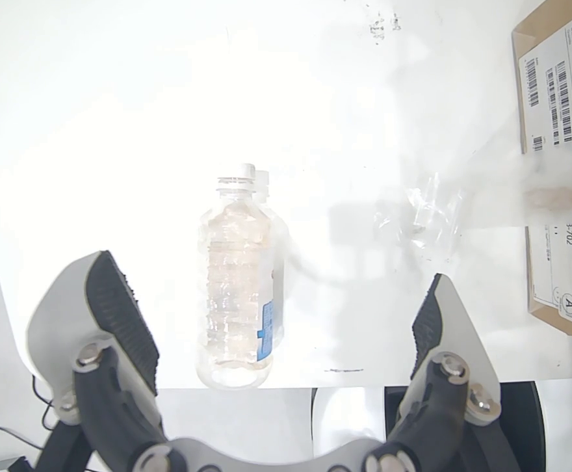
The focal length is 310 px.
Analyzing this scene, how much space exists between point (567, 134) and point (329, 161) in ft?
0.548

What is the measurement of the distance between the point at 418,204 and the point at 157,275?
252mm

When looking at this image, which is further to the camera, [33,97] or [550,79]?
[33,97]

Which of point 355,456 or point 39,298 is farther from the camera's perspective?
point 39,298

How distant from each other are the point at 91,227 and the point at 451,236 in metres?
0.338

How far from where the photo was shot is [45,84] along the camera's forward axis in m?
0.287

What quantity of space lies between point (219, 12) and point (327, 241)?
0.714 feet

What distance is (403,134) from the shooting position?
10.66 inches

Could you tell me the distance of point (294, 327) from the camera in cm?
29.3

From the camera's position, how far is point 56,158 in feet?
0.963

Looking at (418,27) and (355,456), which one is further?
(418,27)

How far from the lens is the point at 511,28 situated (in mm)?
253

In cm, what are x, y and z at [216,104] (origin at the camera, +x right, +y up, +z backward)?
(-6.1, 11.5, -27.9)

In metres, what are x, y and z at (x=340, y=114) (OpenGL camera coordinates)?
(0.047, 0.103, -0.273)

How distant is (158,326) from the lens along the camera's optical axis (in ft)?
0.992

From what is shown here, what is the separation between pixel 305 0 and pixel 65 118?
24.1cm

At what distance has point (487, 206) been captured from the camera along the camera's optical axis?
0.270m

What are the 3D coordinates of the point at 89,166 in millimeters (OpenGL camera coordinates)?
(-188, 67, -292)

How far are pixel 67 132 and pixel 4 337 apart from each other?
3.741 ft

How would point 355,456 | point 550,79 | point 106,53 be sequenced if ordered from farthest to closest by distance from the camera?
point 106,53 → point 550,79 → point 355,456

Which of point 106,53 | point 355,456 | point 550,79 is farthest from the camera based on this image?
point 106,53

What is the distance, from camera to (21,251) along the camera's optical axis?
306mm

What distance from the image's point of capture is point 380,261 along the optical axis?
28.2 centimetres
